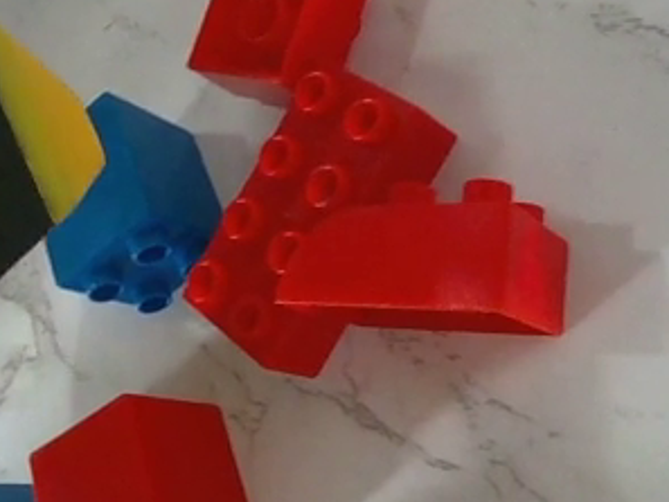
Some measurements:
Input: how far between the surface at (x=16, y=37) and the red legos at pixel (x=314, y=214)
Use metres.
Output: 0.167
Input: Which is closer to the camera if you compare the surface at (x=39, y=208) and the red legos at pixel (x=314, y=214)?
Output: surface at (x=39, y=208)
Input: The surface at (x=16, y=287) vs the surface at (x=647, y=408): is the first one nearer the camera?
Output: No
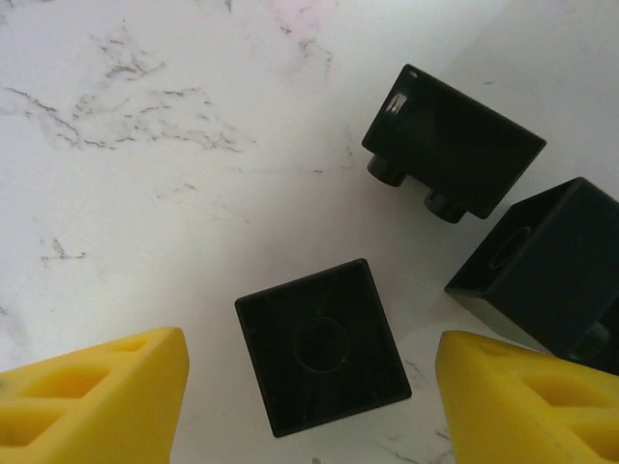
Input: how far between the small black brick at pixel (x=325, y=346) and the marble table at pixel (x=145, y=192)
Use metres.
Output: 0.074
Input: Which is closer to the camera if you compare the marble table at pixel (x=145, y=192) and the small black brick at pixel (x=325, y=346)?
Output: small black brick
Input: The surface at (x=350, y=52) vs the surface at (x=551, y=264): is the first one nearer the camera?
Output: No
